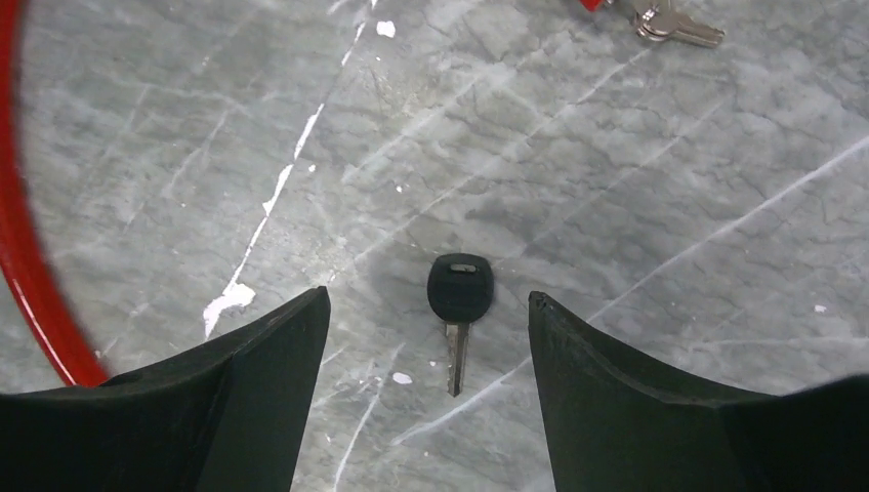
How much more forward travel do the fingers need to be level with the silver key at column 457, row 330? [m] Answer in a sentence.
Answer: I'd say 0.011m.
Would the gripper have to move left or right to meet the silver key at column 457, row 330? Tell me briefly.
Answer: Right, that's it.
